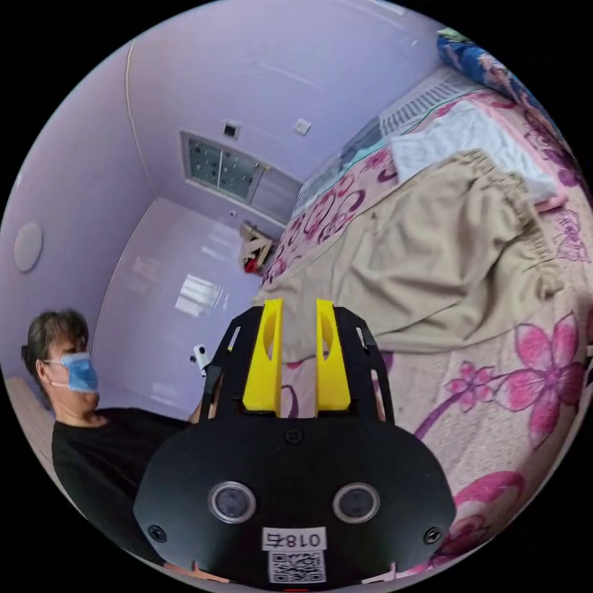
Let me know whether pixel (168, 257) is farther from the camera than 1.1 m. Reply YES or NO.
YES
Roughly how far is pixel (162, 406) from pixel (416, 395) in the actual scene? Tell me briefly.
Looks like 3.59 m.
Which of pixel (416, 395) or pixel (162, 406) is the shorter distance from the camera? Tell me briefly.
Pixel (416, 395), it seems.
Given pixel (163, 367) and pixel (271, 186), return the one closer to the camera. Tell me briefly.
Looks like pixel (271, 186).
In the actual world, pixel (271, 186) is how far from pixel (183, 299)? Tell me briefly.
It's about 2.17 m.
